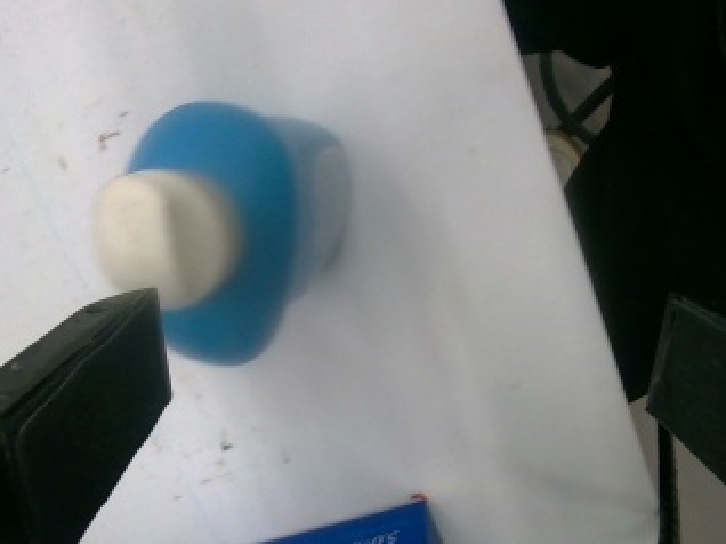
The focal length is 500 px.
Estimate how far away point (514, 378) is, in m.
0.313
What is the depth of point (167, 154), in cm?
12.9
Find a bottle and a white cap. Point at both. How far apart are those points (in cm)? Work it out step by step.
Bottle: at (222, 213), depth ≈ 11.9 cm
White cap: at (165, 218), depth ≈ 10.8 cm
Difference across the image ≈ 1.0 cm
Depth difference = 11.9 − 10.8 = 1.1 cm
Total distance = √(difference across the image² + depth difference²) = √(1.0² + 1.1²) = 1.5 cm
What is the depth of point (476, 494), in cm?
33.2
